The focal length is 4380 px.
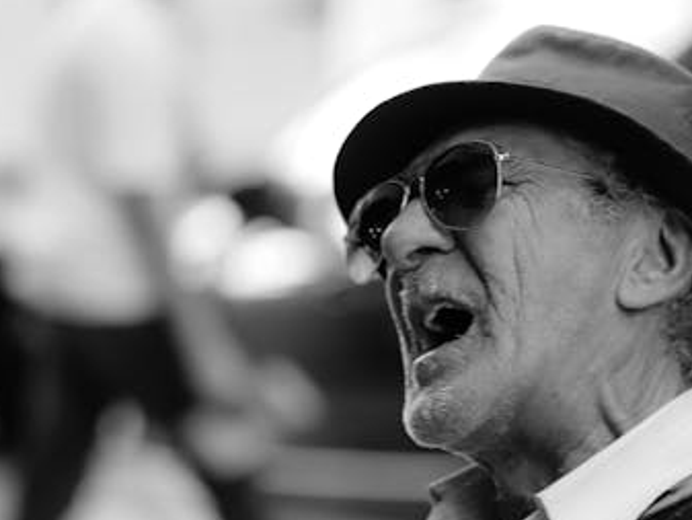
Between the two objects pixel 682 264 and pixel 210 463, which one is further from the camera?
pixel 210 463

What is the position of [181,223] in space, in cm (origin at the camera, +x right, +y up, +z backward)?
(-38, 9, -1011)

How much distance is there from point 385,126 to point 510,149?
17 cm

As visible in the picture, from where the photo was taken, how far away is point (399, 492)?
11.5m

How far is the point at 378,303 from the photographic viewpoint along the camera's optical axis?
11.4 metres

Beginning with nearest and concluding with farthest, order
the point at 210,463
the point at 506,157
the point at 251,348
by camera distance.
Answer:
the point at 506,157, the point at 210,463, the point at 251,348

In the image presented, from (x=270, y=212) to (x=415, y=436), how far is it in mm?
8541

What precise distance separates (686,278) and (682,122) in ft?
0.68

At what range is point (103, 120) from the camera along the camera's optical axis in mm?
9971

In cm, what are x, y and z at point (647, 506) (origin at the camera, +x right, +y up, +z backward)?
(25, -20, -362)

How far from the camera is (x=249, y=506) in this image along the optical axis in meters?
10.0

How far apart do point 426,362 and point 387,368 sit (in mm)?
7525

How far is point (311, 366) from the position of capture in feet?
38.5

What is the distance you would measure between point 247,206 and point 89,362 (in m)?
2.59

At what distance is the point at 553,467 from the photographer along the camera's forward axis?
153 inches

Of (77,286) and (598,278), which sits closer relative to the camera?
(598,278)

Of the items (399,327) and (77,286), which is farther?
(77,286)

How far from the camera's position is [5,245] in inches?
918

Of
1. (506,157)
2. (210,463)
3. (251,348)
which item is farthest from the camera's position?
(251,348)

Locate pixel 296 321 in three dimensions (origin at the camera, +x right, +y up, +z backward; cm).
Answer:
(-13, -17, -1178)

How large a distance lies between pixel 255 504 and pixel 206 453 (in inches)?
8.2

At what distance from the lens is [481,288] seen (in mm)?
3849

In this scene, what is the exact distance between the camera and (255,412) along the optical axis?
35.9 feet
